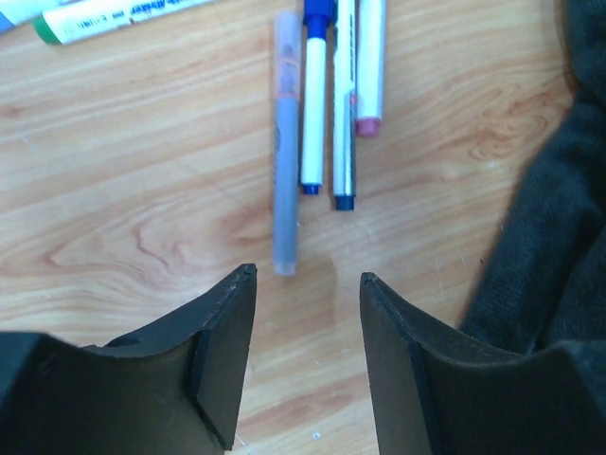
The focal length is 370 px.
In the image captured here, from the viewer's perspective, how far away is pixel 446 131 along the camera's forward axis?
18.6cm

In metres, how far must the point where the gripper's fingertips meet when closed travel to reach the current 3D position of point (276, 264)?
0.027

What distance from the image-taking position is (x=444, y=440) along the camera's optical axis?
6.2cm

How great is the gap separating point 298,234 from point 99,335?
0.104 meters

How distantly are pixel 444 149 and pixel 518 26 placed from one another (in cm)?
7.6

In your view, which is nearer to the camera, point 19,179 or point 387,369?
point 387,369

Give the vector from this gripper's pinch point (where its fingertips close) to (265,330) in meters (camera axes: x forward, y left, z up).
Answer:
(0.029, 0.020, -0.029)

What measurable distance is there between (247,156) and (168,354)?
127 millimetres

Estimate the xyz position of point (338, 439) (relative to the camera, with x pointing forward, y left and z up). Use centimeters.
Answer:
(18.3, -1.5, -10.4)

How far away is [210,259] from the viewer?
0.574 feet

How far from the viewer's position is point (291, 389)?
18.0 centimetres

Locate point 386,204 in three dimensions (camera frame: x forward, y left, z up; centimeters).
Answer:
(18.4, -3.9, 1.3)

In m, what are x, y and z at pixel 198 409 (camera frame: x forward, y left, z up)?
(0.077, 0.023, -0.037)

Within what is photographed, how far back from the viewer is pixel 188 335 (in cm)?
7.9

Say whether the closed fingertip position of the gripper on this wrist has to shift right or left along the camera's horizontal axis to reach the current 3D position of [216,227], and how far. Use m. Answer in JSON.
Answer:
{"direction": "left", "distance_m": 0.043}

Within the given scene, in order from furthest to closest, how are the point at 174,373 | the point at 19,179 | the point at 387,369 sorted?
1. the point at 19,179
2. the point at 387,369
3. the point at 174,373

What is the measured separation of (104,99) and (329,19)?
0.362 ft

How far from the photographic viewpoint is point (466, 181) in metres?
0.188

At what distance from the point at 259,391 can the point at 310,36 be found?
0.169 m

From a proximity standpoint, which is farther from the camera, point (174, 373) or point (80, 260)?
point (80, 260)

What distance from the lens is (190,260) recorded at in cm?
17.4

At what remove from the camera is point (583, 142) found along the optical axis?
17.8 centimetres

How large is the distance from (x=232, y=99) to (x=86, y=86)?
0.066 m

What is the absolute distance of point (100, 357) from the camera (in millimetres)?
43

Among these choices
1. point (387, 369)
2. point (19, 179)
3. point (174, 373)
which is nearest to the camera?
point (174, 373)

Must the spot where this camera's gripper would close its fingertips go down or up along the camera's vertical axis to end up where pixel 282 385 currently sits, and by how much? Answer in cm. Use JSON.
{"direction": "down", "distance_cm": 5.7}
